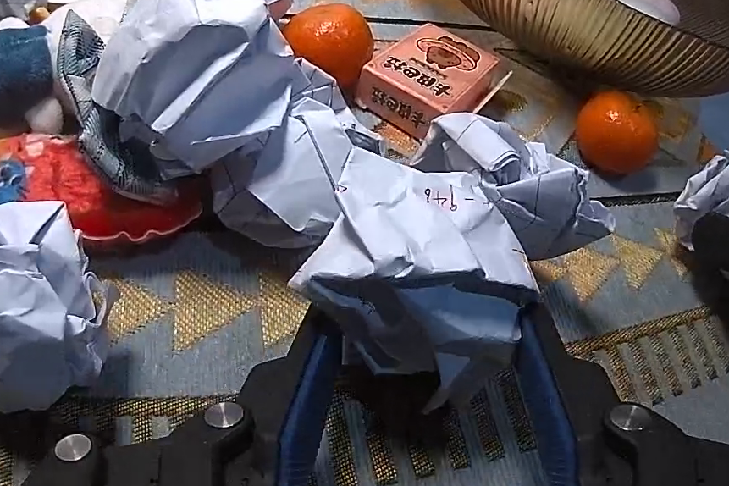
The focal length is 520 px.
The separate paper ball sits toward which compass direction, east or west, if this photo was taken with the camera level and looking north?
West

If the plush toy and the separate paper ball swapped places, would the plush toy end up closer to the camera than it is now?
Yes

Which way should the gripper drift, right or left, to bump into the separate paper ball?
Left

